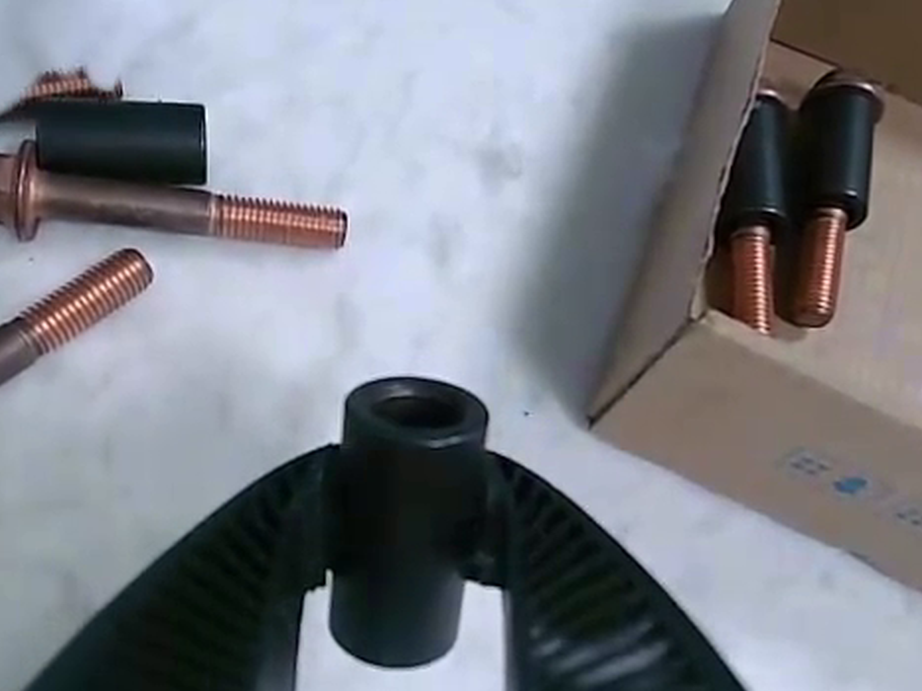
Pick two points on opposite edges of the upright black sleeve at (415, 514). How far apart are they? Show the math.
Physical span ≈ 4.2 cm
Edge pixels: (415, 378), (415, 666)
Span in the image = 666 - 378 = 288 px
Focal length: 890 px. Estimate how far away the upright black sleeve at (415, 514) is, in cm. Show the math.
Depth = focal length × physical span / span in the image = 890 × 4.2 / 288 = 13.0 cm
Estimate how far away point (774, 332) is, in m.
0.211
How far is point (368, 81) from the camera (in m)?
0.231
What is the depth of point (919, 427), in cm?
14.4
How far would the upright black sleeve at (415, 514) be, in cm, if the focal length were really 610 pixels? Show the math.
Depth = focal length × physical span / span in the image = 610 × 4.2 / 288 = 8.9 cm
